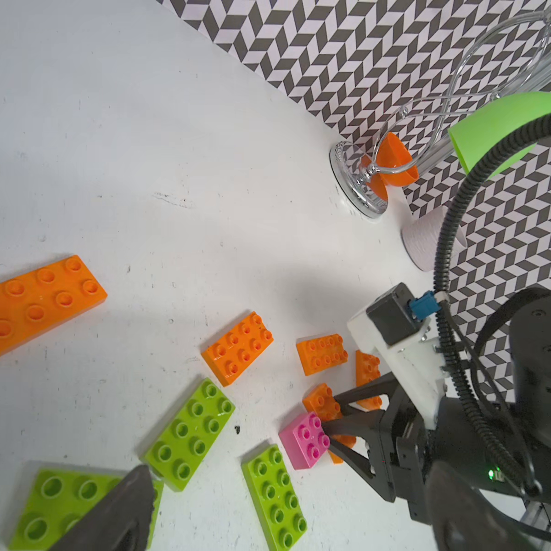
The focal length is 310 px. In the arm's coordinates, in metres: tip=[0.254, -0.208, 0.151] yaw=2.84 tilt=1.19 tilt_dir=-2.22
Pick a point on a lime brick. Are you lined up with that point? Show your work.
Lime brick: pixel (74, 506)
Going straight down, the gripper lands at: (124, 489)
Error right in the image ≈ -0.026 m
Error up in the image ≈ -0.008 m
Image right, in the arm's axes = (cos(yaw), sin(yaw)) = (cos(2.84), sin(2.84)) = (-0.955, 0.297)
Image up, in the arm's axes = (-sin(yaw), cos(yaw)) = (-0.297, -0.955)
Move = error right · image right + error up · image up = -0.026 · (-0.955, 0.297) + (-0.008) · (-0.297, -0.955) = (0.027, 0.000) m
Target = tip + move = (0.254, -0.208) + (0.027, 0.000) = (0.281, -0.208) m
Distance to move = √(0.027² + 0.000²) = 0.027 m
Lined up (within 0.02 m)? 0.027 ≥ 0.02, so no
